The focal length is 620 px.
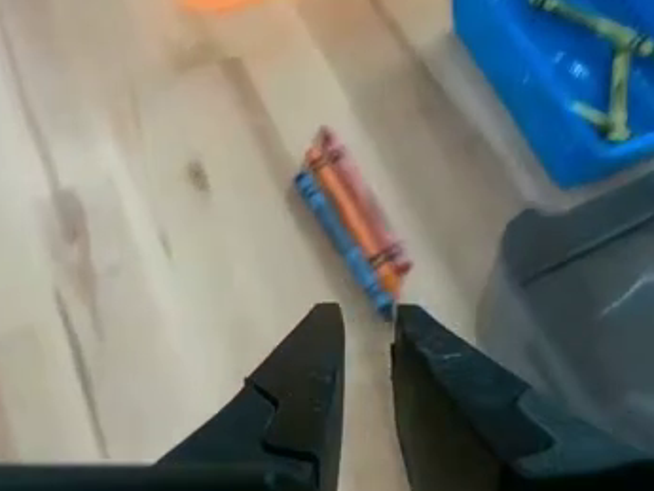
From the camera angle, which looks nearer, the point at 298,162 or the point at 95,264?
the point at 95,264

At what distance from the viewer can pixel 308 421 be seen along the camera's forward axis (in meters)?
0.066

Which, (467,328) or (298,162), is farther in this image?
(298,162)

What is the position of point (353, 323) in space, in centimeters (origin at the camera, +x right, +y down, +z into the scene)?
(1.2, 3.6, 28.6)

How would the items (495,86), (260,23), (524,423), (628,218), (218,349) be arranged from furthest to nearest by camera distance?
1. (260,23)
2. (495,86)
3. (628,218)
4. (218,349)
5. (524,423)

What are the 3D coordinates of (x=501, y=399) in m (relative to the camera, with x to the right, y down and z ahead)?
(0.020, 0.018, 0.072)

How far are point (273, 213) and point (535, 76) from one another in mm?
141

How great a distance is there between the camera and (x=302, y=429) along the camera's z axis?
64 millimetres

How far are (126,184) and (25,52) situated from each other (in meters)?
0.113

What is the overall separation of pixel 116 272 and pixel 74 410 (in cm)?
6.6

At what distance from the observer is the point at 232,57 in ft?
1.151

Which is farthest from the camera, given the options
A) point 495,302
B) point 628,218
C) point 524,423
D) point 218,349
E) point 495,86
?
point 495,86

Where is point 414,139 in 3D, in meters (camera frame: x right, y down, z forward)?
(0.046, -0.057, 0.329)

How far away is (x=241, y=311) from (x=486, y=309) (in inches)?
4.33

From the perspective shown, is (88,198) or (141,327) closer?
(141,327)

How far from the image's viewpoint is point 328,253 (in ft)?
0.987

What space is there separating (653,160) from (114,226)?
0.272m

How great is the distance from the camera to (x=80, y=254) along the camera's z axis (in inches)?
11.74

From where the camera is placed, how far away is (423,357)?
3.36 inches

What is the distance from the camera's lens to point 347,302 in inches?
11.42

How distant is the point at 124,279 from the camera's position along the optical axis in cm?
29.3

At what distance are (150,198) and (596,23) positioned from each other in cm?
26.5

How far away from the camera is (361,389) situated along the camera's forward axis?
273mm
